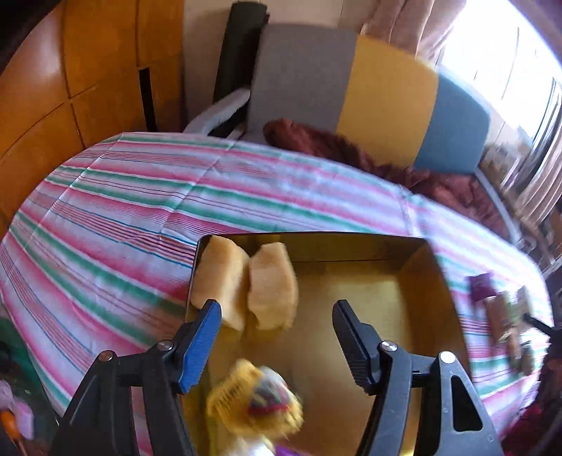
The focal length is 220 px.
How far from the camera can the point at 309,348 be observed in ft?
0.64

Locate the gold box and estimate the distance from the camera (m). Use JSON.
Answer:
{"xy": [426, 276], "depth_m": 0.226}

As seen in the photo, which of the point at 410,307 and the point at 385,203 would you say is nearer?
the point at 410,307

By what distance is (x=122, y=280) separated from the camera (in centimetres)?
21.1

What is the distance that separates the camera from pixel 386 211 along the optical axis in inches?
12.78

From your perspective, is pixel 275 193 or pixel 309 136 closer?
pixel 275 193

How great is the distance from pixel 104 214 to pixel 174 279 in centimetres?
18.9

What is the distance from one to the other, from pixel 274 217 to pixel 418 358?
24.7cm

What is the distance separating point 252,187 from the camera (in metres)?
0.32

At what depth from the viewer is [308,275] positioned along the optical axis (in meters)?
0.24

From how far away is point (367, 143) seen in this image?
76.5cm

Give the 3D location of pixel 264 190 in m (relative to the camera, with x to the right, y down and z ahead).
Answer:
(-0.018, -0.082, 0.319)

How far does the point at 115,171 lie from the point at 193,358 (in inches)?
17.30

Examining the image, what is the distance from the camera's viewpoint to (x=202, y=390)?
0.16m

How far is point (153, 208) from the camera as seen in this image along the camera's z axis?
280 mm

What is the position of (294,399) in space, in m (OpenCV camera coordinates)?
(0.013, 0.107, 0.123)

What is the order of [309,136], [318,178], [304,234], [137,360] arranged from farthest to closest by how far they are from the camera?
[309,136], [318,178], [304,234], [137,360]

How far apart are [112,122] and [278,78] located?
0.69m
